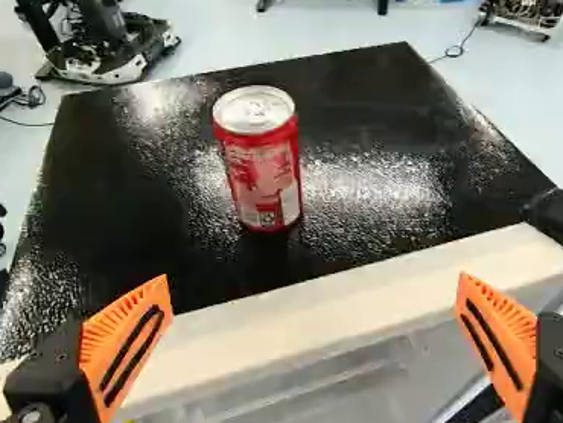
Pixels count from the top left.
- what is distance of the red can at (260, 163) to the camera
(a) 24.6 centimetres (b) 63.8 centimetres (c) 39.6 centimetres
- (a) 24.6 centimetres
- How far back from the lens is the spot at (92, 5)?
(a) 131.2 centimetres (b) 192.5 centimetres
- (b) 192.5 centimetres
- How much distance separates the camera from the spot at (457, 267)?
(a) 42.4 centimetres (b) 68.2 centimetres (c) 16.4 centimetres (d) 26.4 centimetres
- (d) 26.4 centimetres
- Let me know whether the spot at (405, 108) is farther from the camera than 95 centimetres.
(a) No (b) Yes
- (a) No
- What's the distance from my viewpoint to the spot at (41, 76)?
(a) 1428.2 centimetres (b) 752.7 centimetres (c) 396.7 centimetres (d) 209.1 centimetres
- (d) 209.1 centimetres
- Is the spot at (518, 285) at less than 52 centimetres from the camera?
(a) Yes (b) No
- (a) Yes
